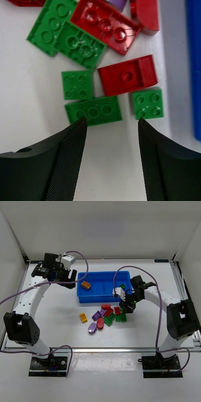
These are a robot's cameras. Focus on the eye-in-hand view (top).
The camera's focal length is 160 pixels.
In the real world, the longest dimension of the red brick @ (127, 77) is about 5.8 centimetres.
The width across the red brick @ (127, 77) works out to 3.1 centimetres.
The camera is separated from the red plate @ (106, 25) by 16.0 centimetres.
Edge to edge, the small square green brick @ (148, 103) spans 3.2 centimetres.
